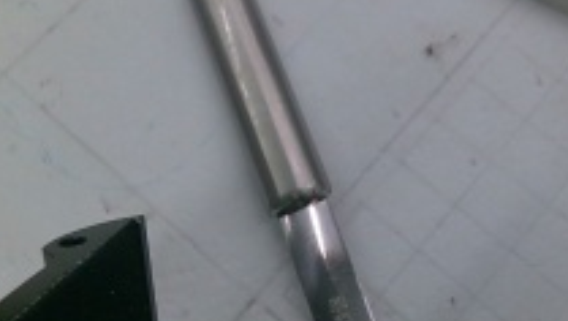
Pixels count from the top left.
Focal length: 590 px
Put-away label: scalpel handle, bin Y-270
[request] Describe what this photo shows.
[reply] A metal tool with a rounded, silver handle and a narrower shaft lies on a pale, marked surface. A dark, angular piece, likely part of the gripper, pokes in at the lower left. The picture is slightly blurry.
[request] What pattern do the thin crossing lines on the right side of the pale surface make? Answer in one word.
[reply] Grid
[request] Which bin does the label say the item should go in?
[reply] The label says it should go in bin Y-270.
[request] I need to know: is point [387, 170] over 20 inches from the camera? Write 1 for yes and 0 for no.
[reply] 0
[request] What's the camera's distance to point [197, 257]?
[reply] The distance between the camera and point [197, 257] comes out to 7.9 inches.
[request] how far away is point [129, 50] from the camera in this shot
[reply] The camera depth at point [129, 50] is 9.2 inches.
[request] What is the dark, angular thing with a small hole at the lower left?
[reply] Probably a gripper finger
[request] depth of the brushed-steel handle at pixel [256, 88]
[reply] The camera is separated from the brushed-steel handle at pixel [256, 88] by 8.2 inches.
